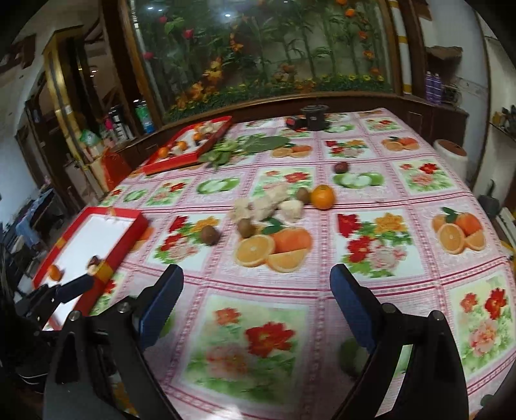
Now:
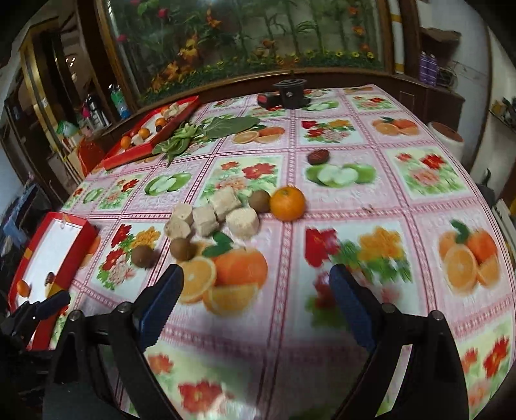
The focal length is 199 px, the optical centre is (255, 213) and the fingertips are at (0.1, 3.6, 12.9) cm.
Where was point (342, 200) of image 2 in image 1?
[361, 196]
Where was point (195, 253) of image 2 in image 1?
[254, 232]
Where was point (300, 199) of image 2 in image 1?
[332, 194]
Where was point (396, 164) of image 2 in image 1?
[400, 172]
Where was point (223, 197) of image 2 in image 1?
[277, 191]
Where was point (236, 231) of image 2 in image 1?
[289, 214]
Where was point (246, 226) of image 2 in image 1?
[297, 210]
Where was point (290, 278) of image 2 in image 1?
[329, 245]
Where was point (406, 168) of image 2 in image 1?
[407, 174]
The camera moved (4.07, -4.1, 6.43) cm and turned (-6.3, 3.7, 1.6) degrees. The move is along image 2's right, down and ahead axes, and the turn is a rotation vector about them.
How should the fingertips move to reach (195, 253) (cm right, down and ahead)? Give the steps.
Same point in image 1: (254, 232)
Lens distortion: too large to triangulate
Estimated depth ≈ 18.0 cm
Right of the camera ≈ -5.7 cm
Down from the camera ≈ 3.8 cm
Offset = (right, down, depth) - fingertips = (-5.7, 3.8, 18.0) - (0.1, 3.6, 12.9) = (-5.8, 0.2, 5.1) cm
Between the fingers? no
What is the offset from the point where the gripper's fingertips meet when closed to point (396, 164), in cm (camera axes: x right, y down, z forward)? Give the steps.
Same point in image 1: (400, 172)
Lens distortion: too large to triangulate
Estimated depth ≈ 19.8 cm
Right of the camera ≈ 17.6 cm
Down from the camera ≈ -6.1 cm
Offset = (right, down, depth) - fingertips = (17.6, -6.1, 19.8) - (0.1, 3.6, 12.9) = (17.5, -9.7, 6.9) cm
Between the fingers? no
